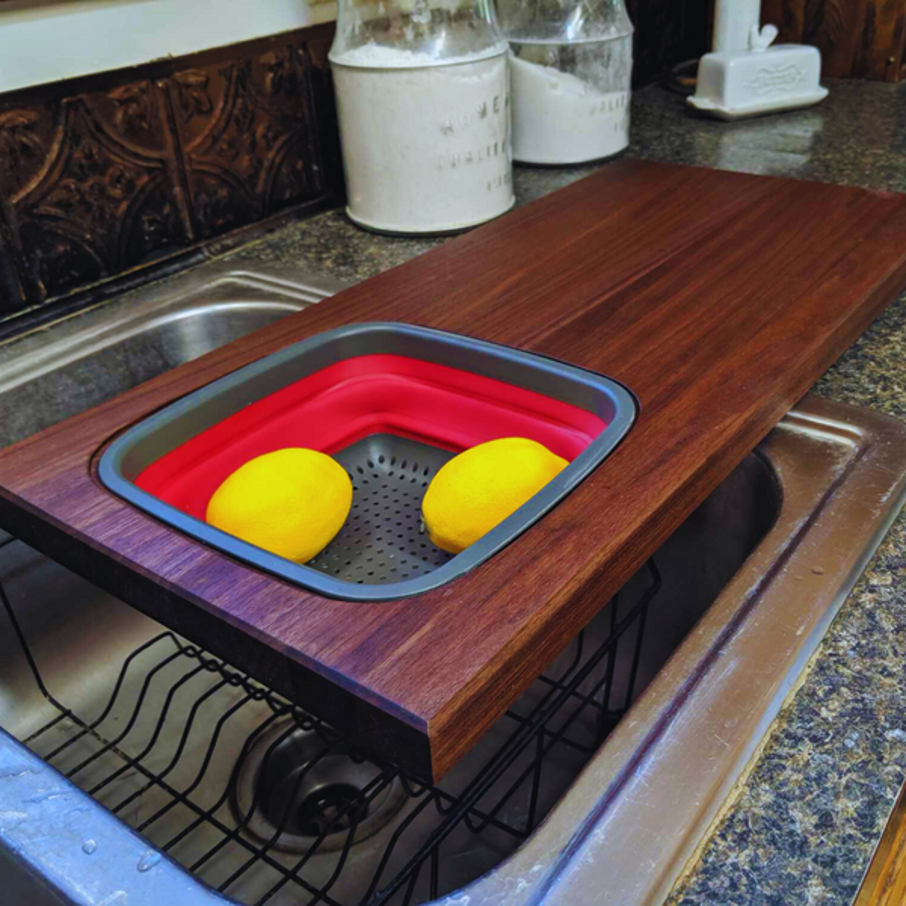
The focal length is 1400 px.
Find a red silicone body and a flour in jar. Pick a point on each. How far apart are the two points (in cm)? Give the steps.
Red silicone body: pixel (367, 414), depth ≈ 87.9 cm
Flour in jar: pixel (425, 138), depth ≈ 105.3 cm
Gap across the image ≈ 21.5 cm
Depth gap = 105.3 − 87.9 = 17.4 cm
Straight-line distance = √(gap across the image² + depth gap²) = √(21.5² + 17.4²) = 27.7 cm
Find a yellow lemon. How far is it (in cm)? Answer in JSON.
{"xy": [284, 503], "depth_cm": 75.1}
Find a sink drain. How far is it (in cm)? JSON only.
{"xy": [310, 791], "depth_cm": 91.3}
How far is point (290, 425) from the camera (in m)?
0.842
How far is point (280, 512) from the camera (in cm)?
75.0
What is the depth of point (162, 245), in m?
1.076
